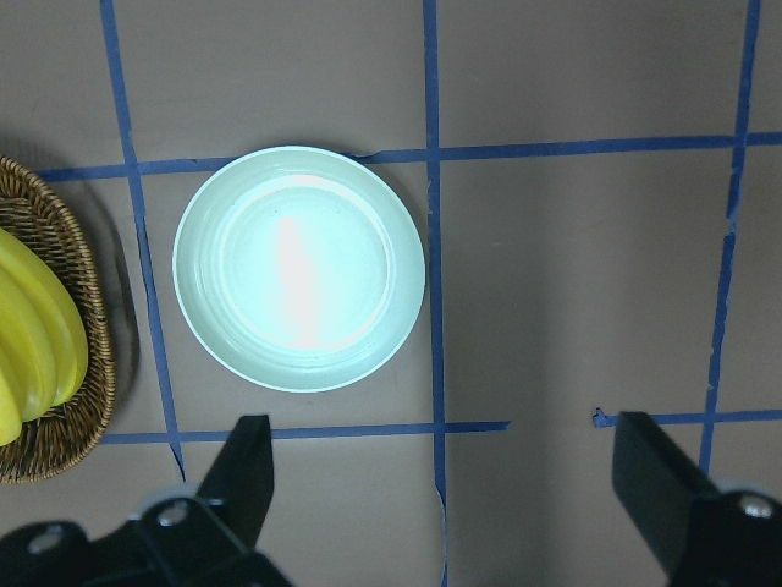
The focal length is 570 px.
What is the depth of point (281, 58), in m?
0.43
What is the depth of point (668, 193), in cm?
45.4
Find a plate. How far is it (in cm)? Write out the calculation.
Location: (299, 272)
Edges: (174, 269), (424, 269)
Size in pixels = 424 - 174 = 250 px
Real size: about 19.7 cm
Depth = focal length * real size / size in pixels = 570 * 19.7 / 250 = 44.9 cm
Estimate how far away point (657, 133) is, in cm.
44.2
